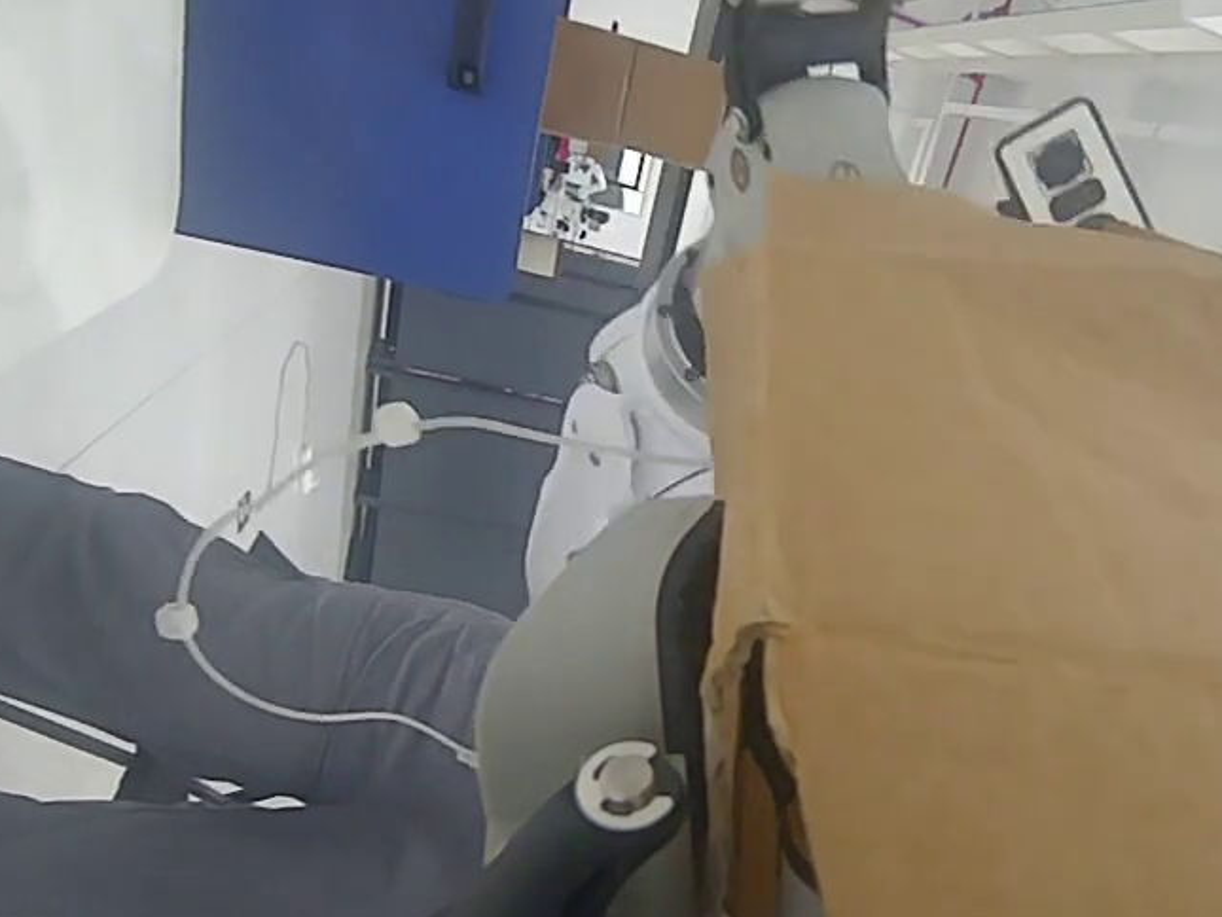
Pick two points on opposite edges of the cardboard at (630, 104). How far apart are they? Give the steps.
True span ≈ 7.8 cm
Opposite edges: (620, 144), (648, 44)
Span in the image = √((648 − 620)² + (144 − 44)²) = 104 px
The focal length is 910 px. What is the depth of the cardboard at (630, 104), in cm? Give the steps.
Depth = focal length × true span / span in the image = 910 × 7.8 / 104 = 68.2 cm
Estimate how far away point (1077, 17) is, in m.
6.172
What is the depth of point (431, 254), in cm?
63.0
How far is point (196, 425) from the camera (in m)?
2.578
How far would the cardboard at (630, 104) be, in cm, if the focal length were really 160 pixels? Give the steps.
Depth = focal length × true span / span in the image = 160 × 7.8 / 104 = 12.0 cm
